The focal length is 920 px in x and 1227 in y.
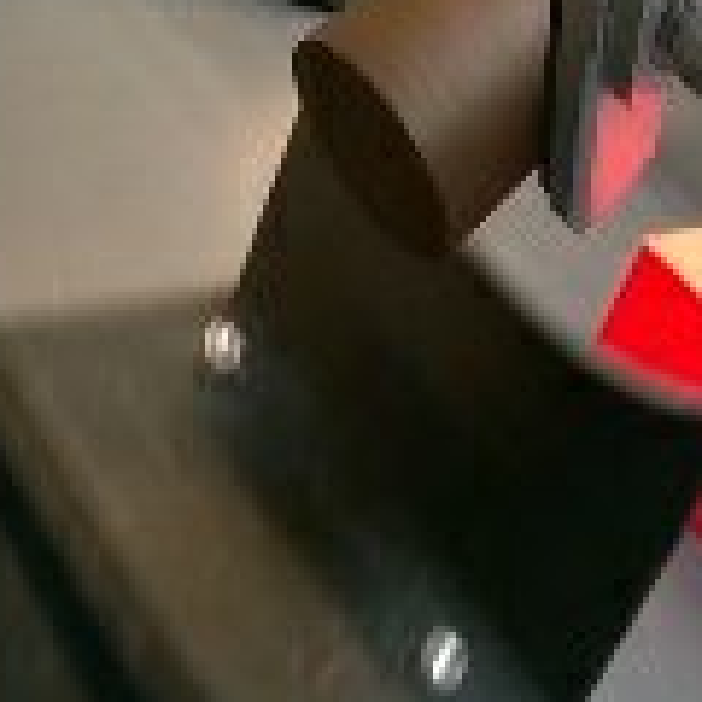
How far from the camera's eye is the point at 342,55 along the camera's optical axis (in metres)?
0.123

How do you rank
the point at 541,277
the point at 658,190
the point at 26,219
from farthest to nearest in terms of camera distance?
the point at 658,190, the point at 541,277, the point at 26,219

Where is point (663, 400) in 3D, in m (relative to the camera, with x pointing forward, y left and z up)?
(0.177, -0.062, -0.007)

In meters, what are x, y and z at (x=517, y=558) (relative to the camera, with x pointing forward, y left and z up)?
(0.201, -0.037, -0.034)

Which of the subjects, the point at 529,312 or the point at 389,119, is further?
the point at 529,312

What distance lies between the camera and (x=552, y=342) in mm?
191

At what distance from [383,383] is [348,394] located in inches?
0.45

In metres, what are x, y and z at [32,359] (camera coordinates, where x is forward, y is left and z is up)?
(0.196, 0.065, -0.001)

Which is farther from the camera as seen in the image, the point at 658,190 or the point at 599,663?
the point at 658,190

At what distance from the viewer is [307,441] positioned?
0.219 metres

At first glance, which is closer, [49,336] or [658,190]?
[49,336]

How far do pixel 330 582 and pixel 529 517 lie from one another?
0.144ft

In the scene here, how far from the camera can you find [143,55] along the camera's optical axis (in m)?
0.331

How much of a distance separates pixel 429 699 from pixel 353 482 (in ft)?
0.150

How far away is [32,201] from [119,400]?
6.6 cm

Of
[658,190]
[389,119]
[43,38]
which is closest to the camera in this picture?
[389,119]

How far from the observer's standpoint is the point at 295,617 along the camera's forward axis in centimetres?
18.2

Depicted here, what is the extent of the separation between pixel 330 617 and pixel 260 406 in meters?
0.048

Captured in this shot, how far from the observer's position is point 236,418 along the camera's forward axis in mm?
213

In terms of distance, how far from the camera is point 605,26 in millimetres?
112

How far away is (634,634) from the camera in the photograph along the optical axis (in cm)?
24.4

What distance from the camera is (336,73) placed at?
0.127 meters

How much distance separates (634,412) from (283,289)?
9.6cm
